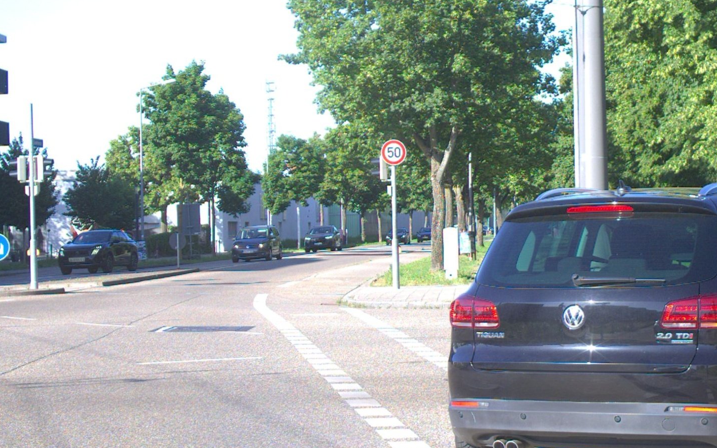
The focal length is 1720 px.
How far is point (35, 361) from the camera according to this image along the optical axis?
716 inches

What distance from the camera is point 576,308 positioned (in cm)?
821

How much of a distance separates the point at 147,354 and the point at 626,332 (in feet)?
38.0

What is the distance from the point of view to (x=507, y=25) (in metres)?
48.3

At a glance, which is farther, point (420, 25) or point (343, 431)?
point (420, 25)

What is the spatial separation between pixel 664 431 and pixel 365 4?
46.5 m

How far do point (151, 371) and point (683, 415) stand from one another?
9705 millimetres

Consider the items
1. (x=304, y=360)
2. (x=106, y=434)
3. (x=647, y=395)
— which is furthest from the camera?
(x=304, y=360)

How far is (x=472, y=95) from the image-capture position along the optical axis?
48.8 meters

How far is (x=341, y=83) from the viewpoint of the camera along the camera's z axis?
4976cm

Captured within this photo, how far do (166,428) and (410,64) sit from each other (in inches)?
1492

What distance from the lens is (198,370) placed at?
1697cm

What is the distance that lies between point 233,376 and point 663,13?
62.5ft

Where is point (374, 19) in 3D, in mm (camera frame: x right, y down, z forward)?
(462, -5888, 49825)

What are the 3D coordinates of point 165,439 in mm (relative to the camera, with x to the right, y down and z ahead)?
(-1333, 1479, 11898)

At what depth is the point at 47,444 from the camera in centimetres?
1172

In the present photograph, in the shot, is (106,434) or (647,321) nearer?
(647,321)

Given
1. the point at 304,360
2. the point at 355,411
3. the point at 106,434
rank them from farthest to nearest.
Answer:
the point at 304,360 > the point at 355,411 > the point at 106,434

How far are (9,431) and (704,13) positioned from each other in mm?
22542

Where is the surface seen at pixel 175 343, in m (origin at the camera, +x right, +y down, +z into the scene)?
(-2.18, 1.42, 20.59)

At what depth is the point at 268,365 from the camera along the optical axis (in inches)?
691

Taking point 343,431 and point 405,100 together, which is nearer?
point 343,431

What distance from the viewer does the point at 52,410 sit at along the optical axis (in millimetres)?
13745
